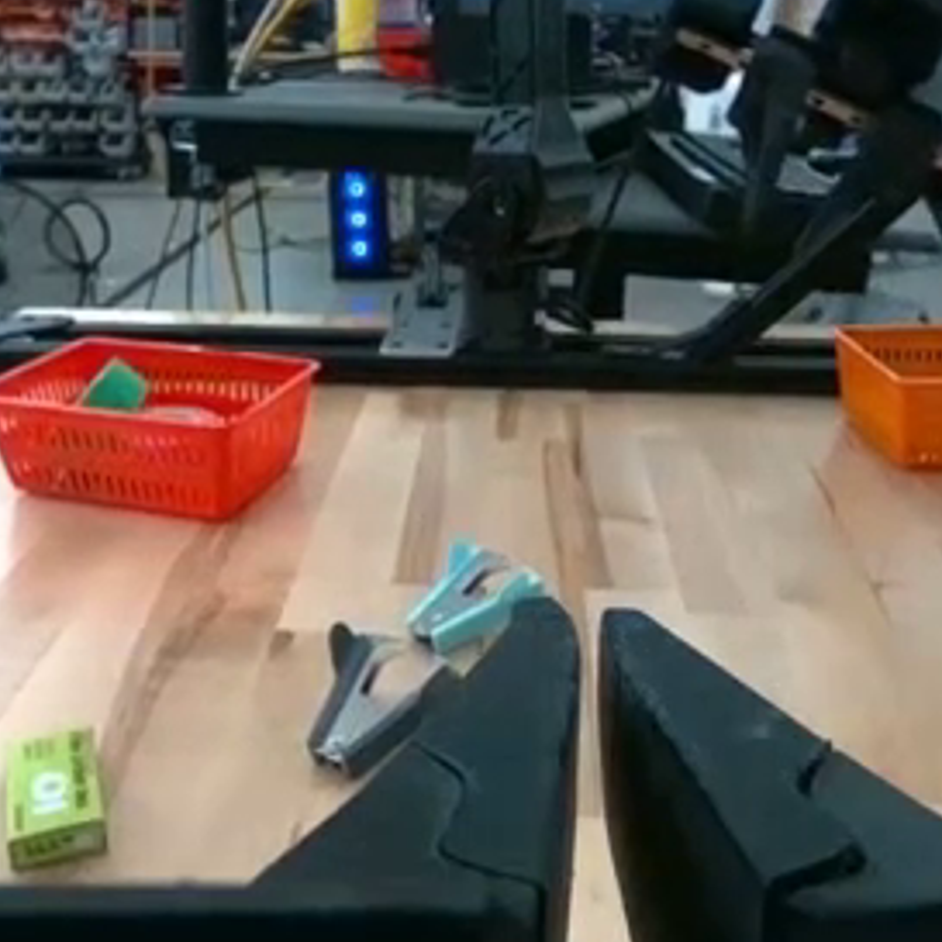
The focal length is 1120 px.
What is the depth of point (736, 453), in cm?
64.2
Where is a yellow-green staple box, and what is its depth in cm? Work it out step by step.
Pixel: (56, 798)
Edges: (5, 801), (105, 795)
Size in pixels = √((105 − 5)² + (801 − 795)²) = 100 px
Physical size ≈ 3.0 cm
Depth = focal length × physical size / size in pixels = 1120 × 3.0 / 100 = 33.6 cm
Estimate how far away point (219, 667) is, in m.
0.43
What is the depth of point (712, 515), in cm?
56.7
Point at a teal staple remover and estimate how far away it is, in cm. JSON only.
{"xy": [464, 609], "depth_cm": 46.9}
